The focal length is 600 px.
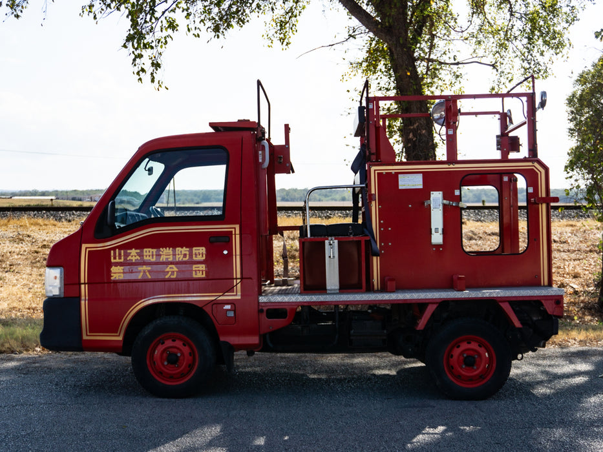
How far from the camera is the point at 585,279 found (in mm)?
15543

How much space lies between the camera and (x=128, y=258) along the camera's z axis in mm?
5841

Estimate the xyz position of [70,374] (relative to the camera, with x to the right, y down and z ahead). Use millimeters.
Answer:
(-2632, 1699, 6855)

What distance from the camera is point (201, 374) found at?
5807 mm

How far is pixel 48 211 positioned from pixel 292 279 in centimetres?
2192

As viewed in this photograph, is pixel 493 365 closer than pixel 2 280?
Yes

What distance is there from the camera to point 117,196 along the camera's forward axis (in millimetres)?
5880

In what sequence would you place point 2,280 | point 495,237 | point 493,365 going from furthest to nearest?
1. point 495,237
2. point 2,280
3. point 493,365

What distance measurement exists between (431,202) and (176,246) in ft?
8.29

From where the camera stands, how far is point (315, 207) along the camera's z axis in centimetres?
3672

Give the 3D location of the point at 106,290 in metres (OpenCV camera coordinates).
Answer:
(-1.90, 0.63, 5.86)

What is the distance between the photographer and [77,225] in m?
24.9

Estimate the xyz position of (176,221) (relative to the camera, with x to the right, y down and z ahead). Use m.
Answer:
(-1.22, -0.04, 5.85)

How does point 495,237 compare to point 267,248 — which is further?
point 495,237

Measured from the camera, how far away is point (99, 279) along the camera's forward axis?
586cm

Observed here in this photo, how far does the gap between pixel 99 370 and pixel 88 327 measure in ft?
4.80

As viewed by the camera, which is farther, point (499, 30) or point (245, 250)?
point (499, 30)

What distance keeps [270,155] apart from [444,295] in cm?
239

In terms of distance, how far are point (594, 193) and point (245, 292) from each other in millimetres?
8011

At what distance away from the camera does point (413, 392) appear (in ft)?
19.9

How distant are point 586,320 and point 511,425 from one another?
271 inches

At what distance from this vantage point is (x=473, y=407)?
5550 millimetres

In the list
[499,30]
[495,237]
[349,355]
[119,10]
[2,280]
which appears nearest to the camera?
[349,355]
